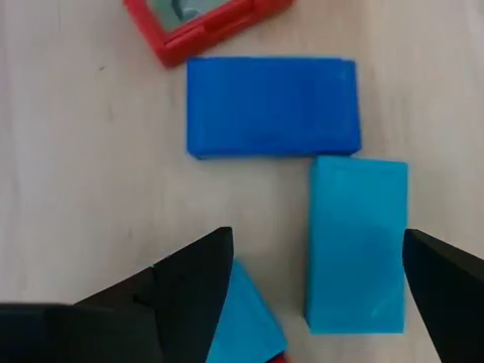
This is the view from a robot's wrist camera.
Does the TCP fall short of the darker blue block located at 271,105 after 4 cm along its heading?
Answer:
nope
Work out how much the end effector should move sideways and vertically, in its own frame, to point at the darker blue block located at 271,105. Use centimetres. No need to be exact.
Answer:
2 cm to the left, then 4 cm up
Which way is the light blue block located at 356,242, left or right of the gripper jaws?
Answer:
right
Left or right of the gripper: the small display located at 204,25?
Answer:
left
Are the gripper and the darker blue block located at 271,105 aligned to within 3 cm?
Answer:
nope
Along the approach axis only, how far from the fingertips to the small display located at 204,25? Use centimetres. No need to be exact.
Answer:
4 cm
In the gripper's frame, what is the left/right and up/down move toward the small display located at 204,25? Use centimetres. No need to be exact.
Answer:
4 cm to the left, then 7 cm up
